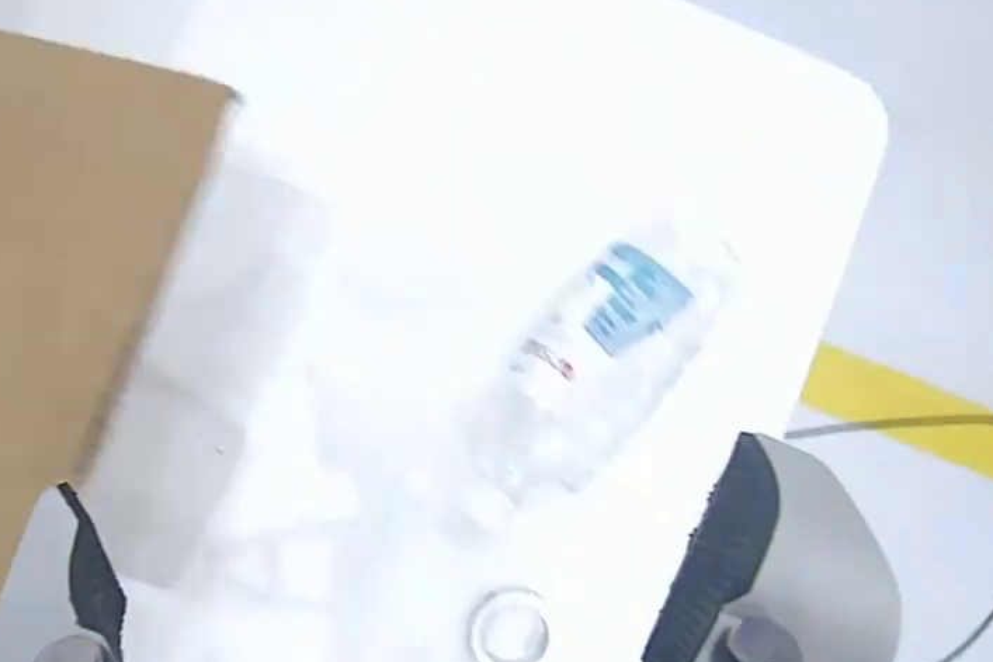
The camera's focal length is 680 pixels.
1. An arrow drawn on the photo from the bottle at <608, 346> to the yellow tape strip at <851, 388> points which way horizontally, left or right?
right
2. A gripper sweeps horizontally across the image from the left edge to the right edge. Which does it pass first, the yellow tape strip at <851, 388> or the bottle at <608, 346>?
the bottle
